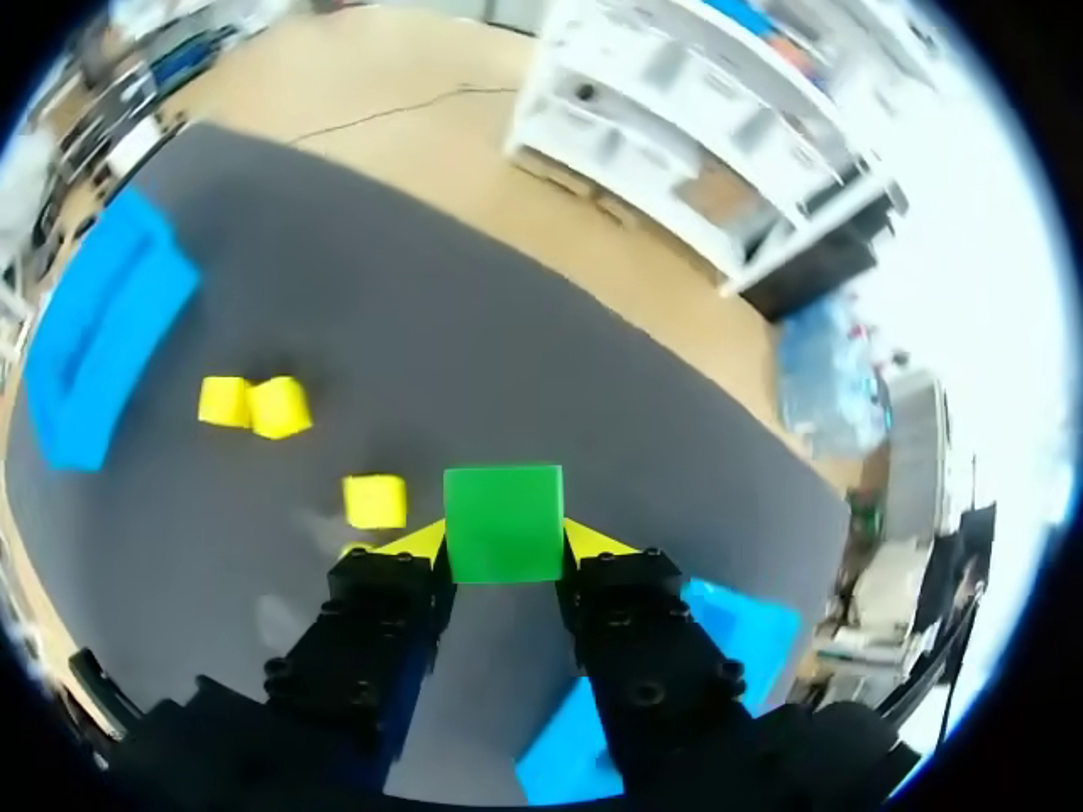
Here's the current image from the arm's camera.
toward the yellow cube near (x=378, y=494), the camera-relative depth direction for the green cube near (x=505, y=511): farther
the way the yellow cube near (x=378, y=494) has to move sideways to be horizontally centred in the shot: right.
